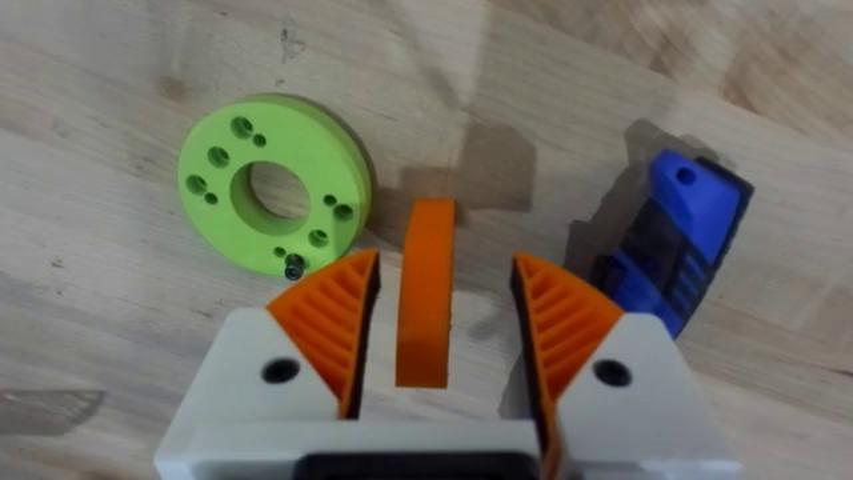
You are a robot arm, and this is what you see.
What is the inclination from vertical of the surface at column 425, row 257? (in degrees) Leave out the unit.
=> 15
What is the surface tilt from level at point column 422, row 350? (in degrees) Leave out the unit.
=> 14
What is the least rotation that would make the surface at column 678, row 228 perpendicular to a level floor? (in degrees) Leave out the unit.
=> 65
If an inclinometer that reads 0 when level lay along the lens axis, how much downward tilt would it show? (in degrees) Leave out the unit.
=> 61
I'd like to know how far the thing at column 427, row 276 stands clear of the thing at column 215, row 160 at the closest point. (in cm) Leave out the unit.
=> 2.1
